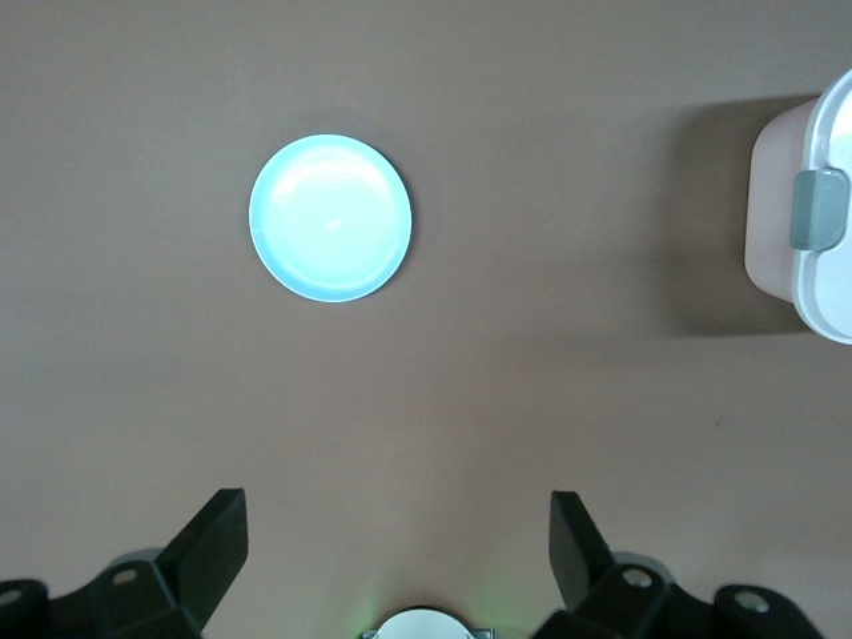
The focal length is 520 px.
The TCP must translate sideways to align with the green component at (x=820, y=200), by 326 millimetres to the right.
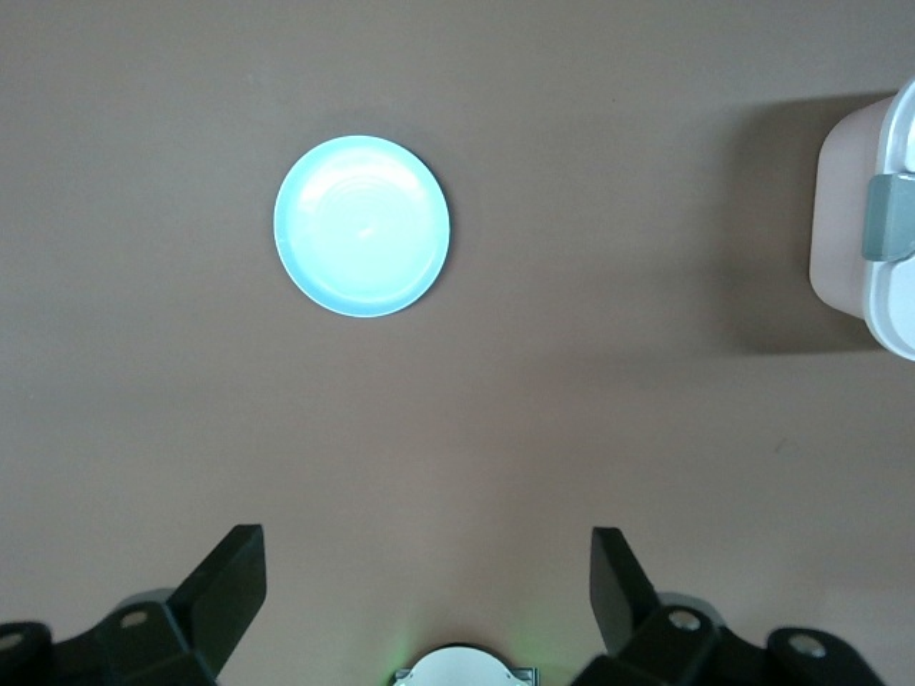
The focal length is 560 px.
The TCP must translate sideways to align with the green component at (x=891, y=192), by 329 millimetres to the right.
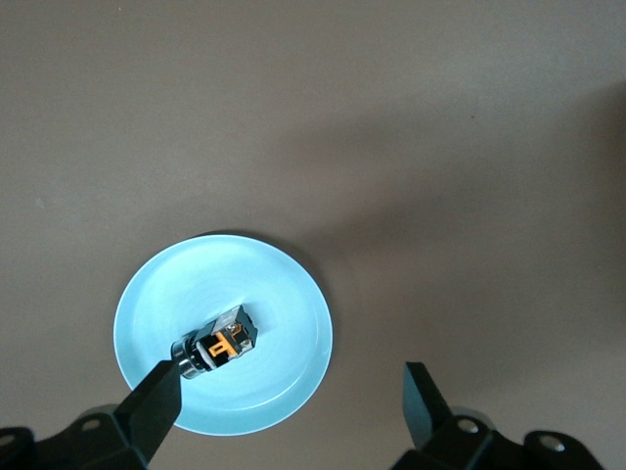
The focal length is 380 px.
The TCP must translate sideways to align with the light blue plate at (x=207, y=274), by 81 millimetres to the left.
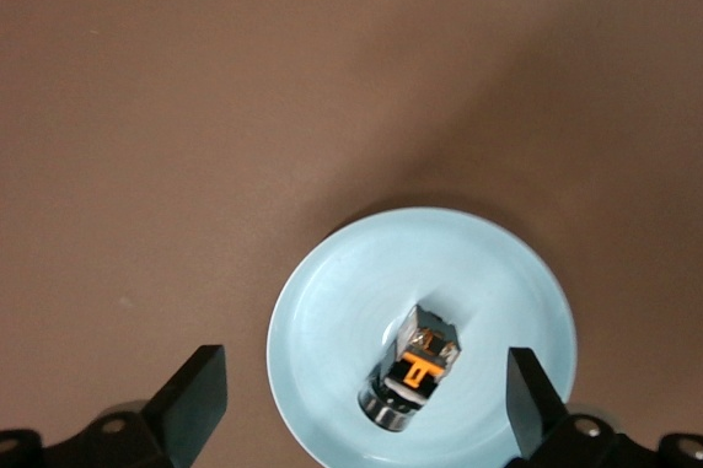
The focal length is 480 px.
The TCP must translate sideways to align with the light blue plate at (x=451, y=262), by 43 millimetres to the right.
